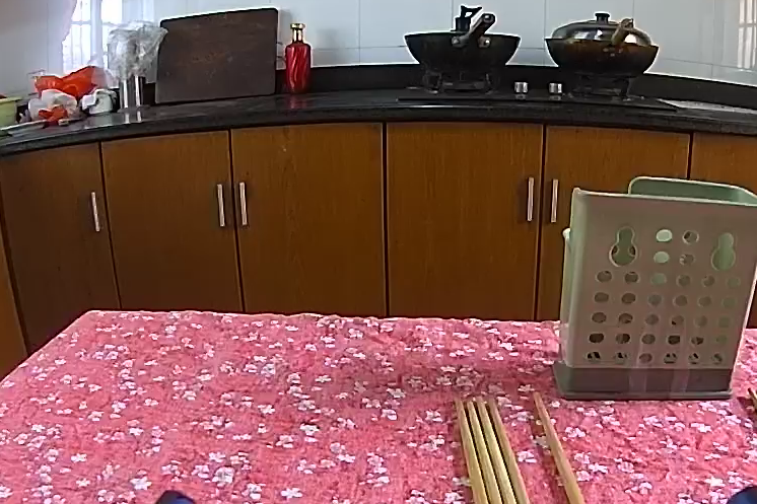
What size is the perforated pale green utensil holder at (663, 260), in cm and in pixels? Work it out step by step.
Real size ≈ 15.4 cm
Edges: (654, 398), (671, 178)
Size in pixels = √((671 − 654)² + (398 − 178)²) = 221 px
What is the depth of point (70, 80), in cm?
169.2
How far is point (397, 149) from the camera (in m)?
1.41
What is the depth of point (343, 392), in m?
0.42
